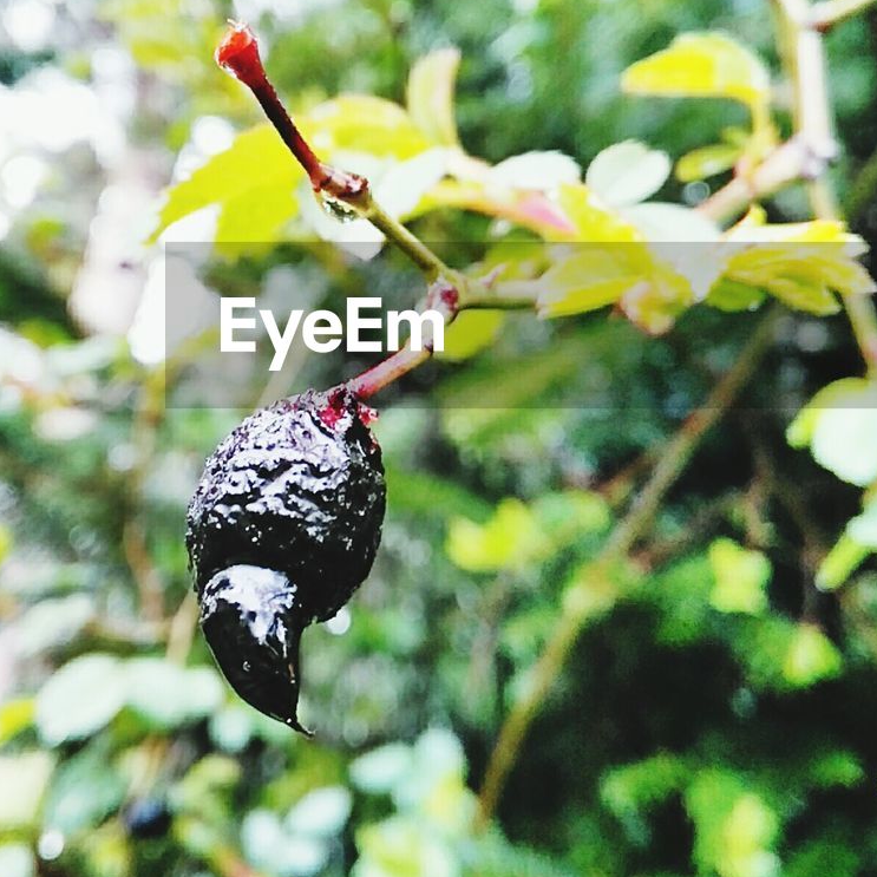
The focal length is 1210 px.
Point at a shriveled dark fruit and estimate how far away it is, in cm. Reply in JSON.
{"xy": [282, 536], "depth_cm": 7.4}
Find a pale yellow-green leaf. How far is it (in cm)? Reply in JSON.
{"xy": [701, 71], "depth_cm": 10.4}
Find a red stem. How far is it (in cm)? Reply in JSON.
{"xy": [280, 118], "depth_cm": 6.8}
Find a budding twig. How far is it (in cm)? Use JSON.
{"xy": [368, 209], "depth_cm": 7.5}
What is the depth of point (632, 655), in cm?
15.1
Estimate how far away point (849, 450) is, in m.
0.10
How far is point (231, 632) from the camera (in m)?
0.07
